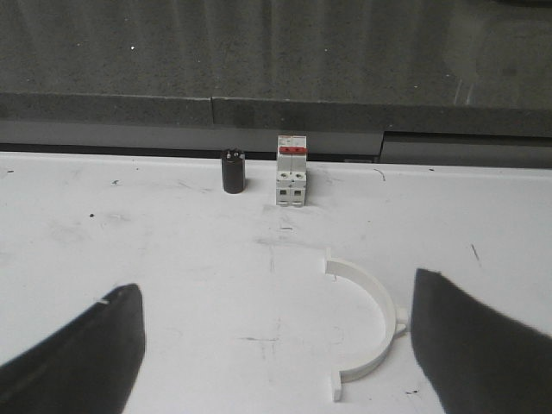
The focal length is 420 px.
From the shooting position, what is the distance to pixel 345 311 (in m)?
0.411

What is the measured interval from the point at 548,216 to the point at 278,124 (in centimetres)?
34.7

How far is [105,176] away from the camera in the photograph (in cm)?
56.6

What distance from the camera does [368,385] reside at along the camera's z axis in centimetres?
35.7

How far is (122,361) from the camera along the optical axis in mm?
101

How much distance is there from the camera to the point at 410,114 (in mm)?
527

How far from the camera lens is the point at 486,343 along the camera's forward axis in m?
0.082

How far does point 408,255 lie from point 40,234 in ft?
1.353

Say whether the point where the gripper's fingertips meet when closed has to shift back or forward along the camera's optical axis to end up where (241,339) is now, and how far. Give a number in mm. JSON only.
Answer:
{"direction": "forward", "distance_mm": 271}

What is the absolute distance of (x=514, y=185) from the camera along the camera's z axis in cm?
55.9

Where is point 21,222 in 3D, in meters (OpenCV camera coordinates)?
(-0.294, 0.030, 0.499)

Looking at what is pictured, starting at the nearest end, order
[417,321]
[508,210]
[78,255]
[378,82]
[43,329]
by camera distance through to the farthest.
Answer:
[417,321] < [43,329] < [78,255] < [508,210] < [378,82]

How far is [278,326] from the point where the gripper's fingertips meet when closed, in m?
0.295

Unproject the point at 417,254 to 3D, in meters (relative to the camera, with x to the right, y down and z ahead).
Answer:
(0.159, 0.063, 0.468)

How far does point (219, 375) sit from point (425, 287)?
0.969ft

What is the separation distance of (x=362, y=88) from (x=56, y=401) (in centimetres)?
53.2

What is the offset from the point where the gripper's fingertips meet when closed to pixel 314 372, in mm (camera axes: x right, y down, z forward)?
(32, 118, 249)

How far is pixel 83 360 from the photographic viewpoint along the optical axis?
0.084 metres

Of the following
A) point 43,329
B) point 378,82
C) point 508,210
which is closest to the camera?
point 43,329

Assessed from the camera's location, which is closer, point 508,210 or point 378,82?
point 508,210

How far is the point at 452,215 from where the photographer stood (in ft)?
1.686

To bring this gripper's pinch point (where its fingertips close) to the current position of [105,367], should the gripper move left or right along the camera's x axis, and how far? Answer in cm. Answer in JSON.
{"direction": "left", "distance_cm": 4.0}

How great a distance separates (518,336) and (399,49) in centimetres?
63.7

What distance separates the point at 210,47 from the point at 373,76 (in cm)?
25.1

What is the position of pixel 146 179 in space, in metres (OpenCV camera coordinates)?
(-0.168, -0.023, 0.562)

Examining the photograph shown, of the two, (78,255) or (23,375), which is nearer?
(23,375)

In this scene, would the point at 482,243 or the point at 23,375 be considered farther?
the point at 482,243
